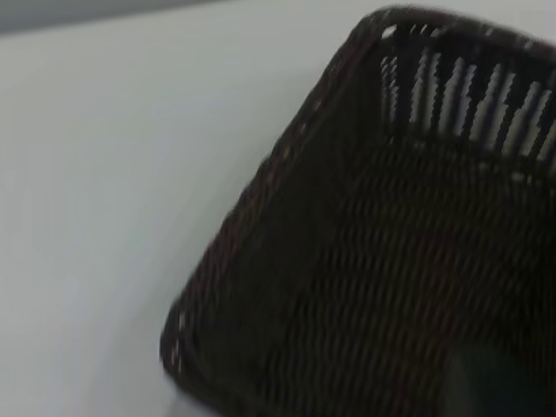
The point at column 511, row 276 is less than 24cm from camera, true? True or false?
False

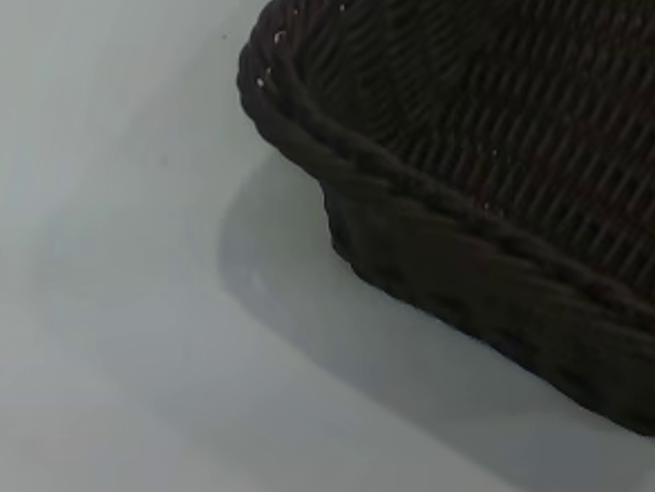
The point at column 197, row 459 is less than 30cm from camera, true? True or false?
False

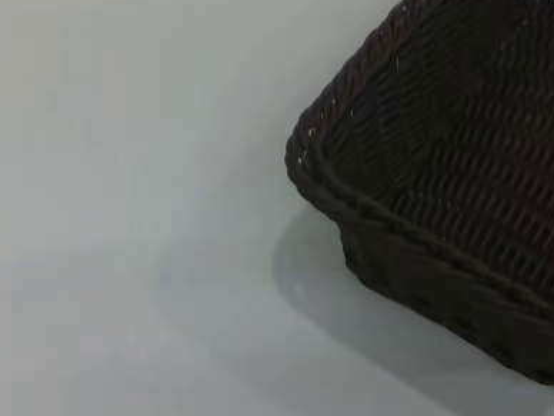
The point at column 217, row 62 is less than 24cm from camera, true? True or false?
False

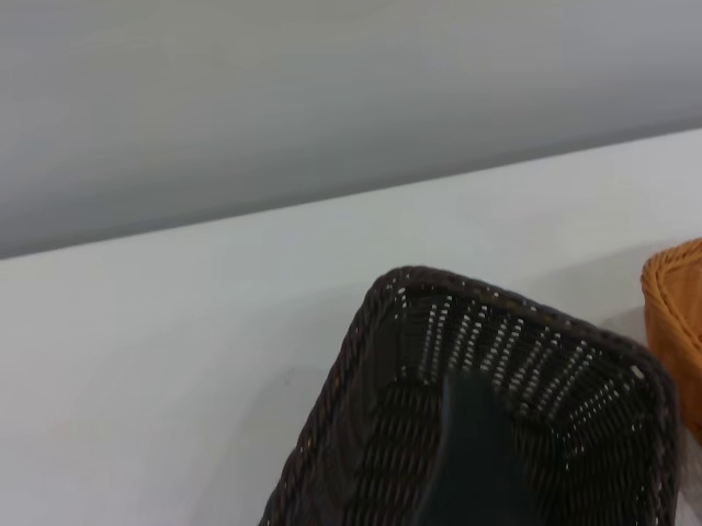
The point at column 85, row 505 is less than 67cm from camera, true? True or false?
True

